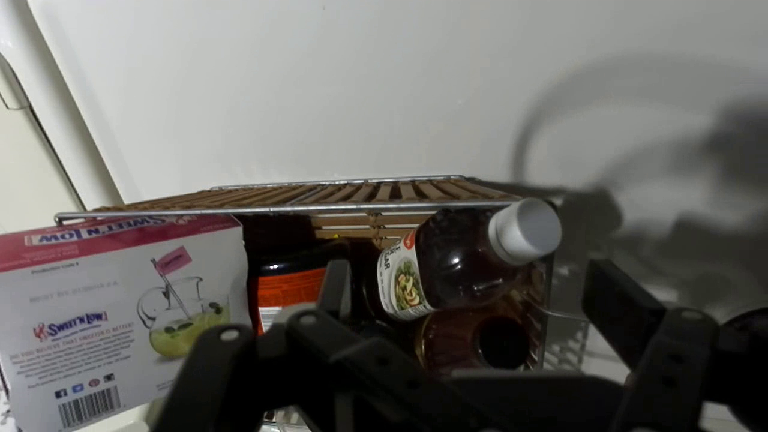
What's the white cap's width in centimetres? Round it.

3 centimetres

